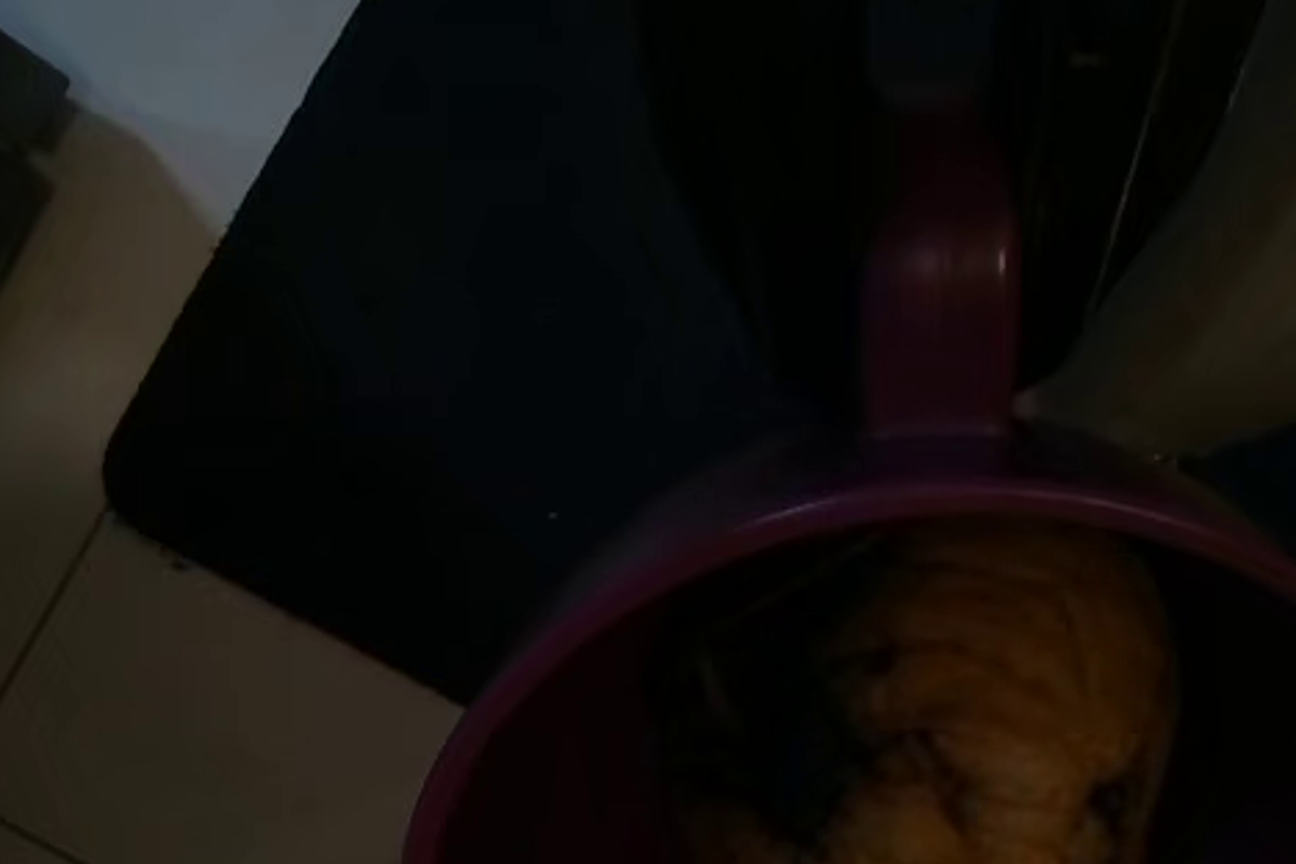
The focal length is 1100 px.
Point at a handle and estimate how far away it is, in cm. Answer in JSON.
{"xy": [940, 289], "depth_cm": 7.9}
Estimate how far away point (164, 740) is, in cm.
54.7
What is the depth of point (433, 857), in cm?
9.8
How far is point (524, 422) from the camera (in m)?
0.561
